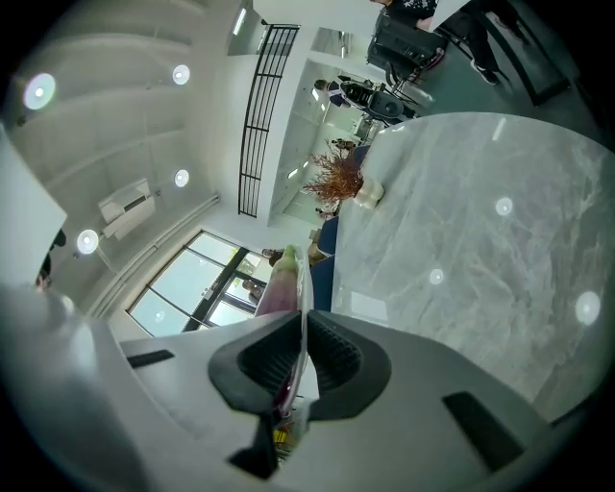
### Need the farther of point (259, 209) and point (377, 310) from the camera.
Probably point (259, 209).

### What is the depth value of point (432, 303)?
Estimated at 0.16 m.

### Which of point (338, 121) and point (366, 273) is at the greater distance from the camera?
Point (338, 121).

### How far is point (184, 322) from where the picture was taken?
It's about 2.72 m away.

### From the camera, how far is point (239, 181)?
Somewhere near 4.73 m.

